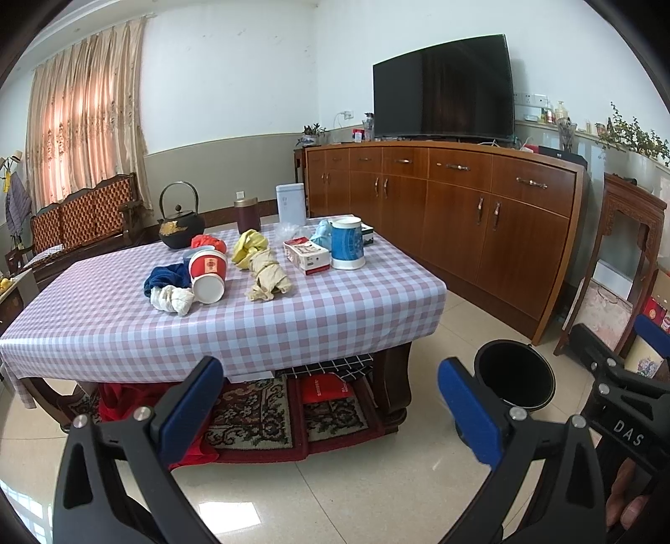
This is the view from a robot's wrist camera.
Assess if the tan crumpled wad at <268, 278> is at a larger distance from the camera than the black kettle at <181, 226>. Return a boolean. false
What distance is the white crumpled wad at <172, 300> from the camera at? approximately 34.5cm
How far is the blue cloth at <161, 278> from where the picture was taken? approximately 37.6cm
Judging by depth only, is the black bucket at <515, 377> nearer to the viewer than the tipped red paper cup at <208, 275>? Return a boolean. false
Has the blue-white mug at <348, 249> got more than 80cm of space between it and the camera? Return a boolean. false
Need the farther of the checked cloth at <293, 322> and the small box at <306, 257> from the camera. the small box
